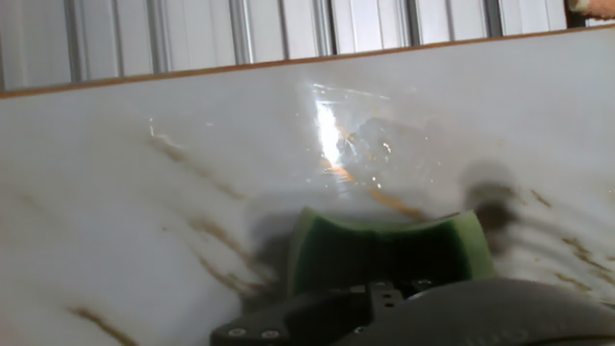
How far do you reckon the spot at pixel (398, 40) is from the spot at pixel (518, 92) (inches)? 2.8 in
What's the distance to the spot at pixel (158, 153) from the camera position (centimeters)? 23.6 cm
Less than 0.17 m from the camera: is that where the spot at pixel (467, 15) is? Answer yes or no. No
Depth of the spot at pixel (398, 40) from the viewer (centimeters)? 23.6 cm
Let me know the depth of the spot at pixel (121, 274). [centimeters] 23.6 cm
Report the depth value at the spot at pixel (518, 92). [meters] 0.234 m
